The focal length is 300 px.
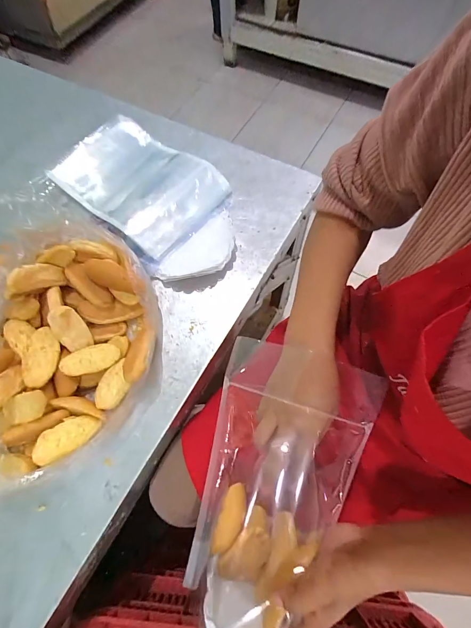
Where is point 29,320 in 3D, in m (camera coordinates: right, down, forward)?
(-0.299, 0.010, 0.431)

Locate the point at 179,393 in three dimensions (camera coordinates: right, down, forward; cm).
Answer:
(-8.1, 11.4, 42.7)

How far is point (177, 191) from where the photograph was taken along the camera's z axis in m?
0.520

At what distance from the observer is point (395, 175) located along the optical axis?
26.9 cm

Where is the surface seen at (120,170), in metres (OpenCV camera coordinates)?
(-0.222, -0.277, 0.571)

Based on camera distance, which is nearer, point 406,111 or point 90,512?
point 406,111

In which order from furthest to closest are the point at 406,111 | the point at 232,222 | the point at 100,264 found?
1. the point at 232,222
2. the point at 100,264
3. the point at 406,111

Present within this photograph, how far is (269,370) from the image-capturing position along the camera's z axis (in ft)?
1.228

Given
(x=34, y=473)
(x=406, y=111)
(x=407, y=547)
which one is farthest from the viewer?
(x=34, y=473)

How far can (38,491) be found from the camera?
1.257 ft

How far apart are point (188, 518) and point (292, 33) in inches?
83.59

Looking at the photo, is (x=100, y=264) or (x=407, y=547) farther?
(x=100, y=264)

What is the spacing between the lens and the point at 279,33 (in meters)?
1.576

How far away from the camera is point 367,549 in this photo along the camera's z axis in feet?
0.976

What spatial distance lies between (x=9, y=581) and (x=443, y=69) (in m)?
0.669

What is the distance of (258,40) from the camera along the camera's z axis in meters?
1.725

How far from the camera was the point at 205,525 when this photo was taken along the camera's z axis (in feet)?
1.150

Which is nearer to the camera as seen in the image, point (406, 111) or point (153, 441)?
point (406, 111)

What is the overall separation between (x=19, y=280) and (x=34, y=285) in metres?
0.020

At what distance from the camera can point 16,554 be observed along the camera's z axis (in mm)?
366

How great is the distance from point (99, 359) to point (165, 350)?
3.59 inches

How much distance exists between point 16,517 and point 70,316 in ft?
0.860

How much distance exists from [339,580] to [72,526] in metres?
0.317
